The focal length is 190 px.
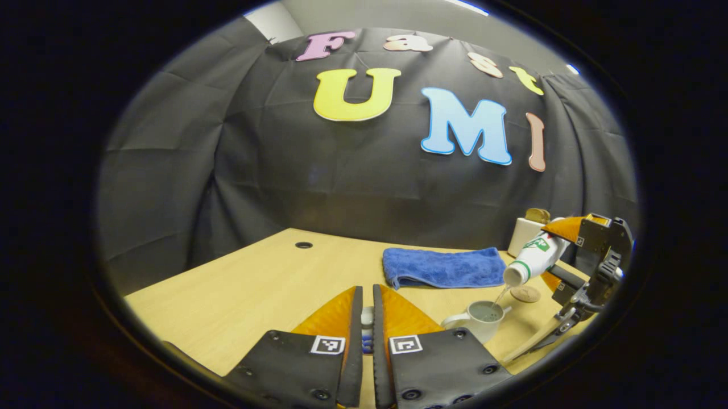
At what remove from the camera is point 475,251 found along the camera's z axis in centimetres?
50.9

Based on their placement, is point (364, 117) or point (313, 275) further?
point (364, 117)

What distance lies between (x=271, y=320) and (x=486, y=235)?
0.77 metres

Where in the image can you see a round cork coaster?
(524,293)

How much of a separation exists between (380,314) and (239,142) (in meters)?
0.88

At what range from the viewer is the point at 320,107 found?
0.62m

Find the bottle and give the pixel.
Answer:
[534,258]

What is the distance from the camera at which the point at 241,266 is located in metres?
0.35

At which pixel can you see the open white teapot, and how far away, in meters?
(483, 318), 0.158 meters

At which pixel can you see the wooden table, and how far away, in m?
(256, 289), 0.274 m

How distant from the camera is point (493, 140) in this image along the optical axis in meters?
0.55

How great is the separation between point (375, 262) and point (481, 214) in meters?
0.47

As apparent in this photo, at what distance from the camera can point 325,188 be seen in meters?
0.69

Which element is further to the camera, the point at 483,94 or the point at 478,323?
the point at 483,94

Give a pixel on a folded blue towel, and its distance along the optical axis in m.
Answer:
(443, 267), 0.420 m

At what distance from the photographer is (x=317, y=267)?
17.12 inches

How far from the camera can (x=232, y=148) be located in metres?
0.62

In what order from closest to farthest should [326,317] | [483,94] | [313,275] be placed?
[326,317] < [313,275] < [483,94]

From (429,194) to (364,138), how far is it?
34.6 centimetres

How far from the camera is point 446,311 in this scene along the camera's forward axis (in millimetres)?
265

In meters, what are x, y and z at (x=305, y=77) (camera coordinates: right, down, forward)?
(-0.277, -0.694, 0.607)

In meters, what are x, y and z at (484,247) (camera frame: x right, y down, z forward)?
(0.504, 0.197, 0.618)

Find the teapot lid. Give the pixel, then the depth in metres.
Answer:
(367, 318), 0.089 metres
